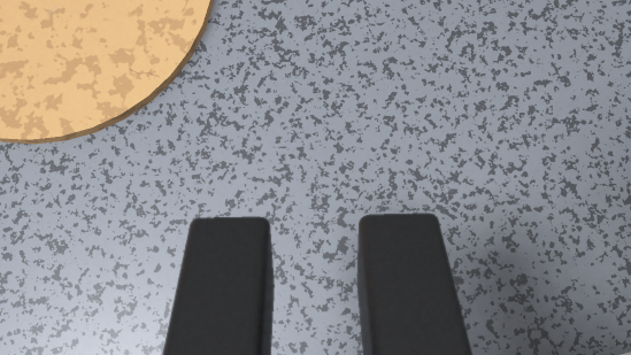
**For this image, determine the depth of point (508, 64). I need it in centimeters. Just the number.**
19.7

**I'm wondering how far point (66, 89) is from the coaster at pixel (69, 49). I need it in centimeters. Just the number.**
1.2

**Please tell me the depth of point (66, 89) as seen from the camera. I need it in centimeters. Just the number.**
19.3

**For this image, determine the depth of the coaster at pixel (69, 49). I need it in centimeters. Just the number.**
19.6

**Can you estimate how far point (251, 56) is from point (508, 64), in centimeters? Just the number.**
7.4

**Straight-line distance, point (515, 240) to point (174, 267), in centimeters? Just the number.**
9.2

